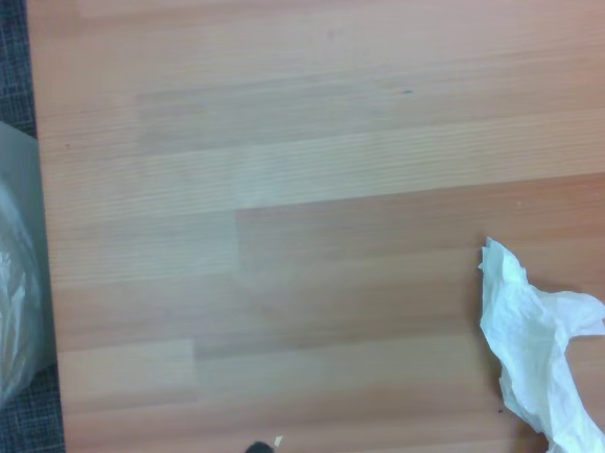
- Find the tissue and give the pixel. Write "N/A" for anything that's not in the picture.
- (543, 361)
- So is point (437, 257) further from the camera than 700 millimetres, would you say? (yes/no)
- No.
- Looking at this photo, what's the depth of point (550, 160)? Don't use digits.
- Four hundred three millimetres.
